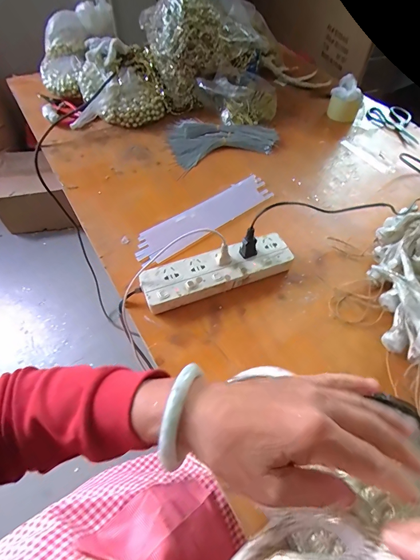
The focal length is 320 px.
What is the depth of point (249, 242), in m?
0.508
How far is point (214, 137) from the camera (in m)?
0.778
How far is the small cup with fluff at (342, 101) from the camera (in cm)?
88.9
